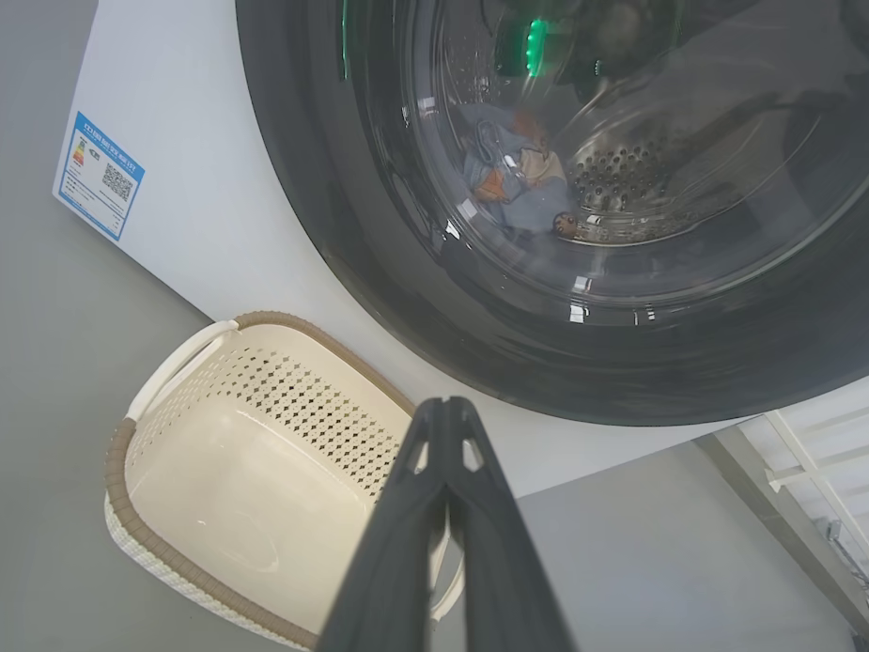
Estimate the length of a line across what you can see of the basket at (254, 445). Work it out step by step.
Actual size: about 22.2 cm
Edge pixels: (189, 597), (307, 323)
Apparent size = sqrt((307 - 189)^2 + (597 - 323)^2) = 298 px
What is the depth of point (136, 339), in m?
0.434
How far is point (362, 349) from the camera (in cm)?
44.9
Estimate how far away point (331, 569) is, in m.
0.459
